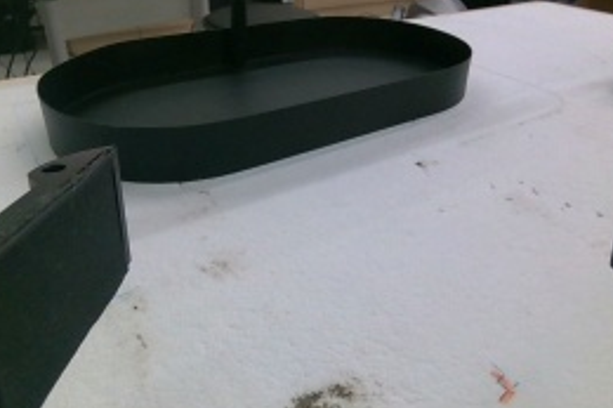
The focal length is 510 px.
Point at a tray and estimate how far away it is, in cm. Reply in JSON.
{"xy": [213, 102], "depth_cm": 34.6}
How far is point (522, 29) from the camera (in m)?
0.556
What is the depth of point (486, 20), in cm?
58.9
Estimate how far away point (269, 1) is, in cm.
294.3
